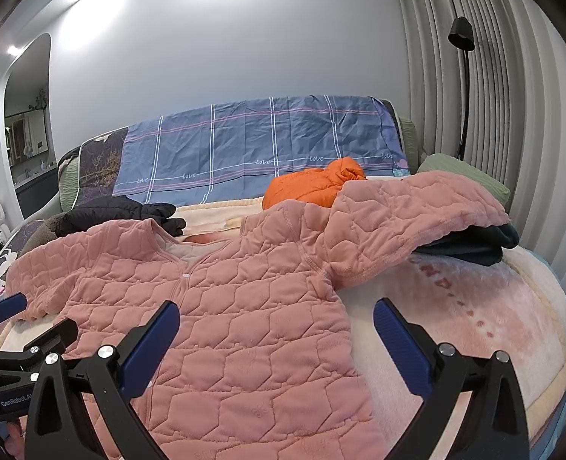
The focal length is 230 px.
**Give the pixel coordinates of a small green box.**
No small green box in view, so I can't say.

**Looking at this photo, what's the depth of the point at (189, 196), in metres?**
0.968 m

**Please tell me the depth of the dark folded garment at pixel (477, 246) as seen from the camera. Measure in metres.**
0.299 m

